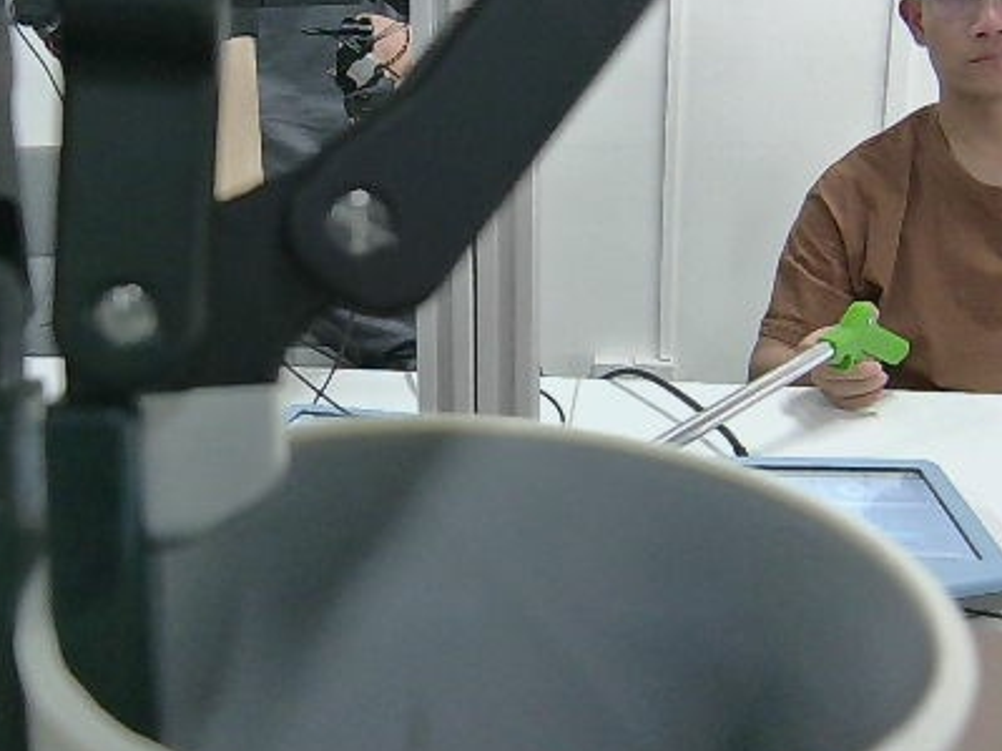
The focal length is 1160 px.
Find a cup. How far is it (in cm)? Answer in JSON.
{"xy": [498, 659], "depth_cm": 14.4}
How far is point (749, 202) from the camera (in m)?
2.425
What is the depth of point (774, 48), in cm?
233.8
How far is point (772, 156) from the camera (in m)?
2.394
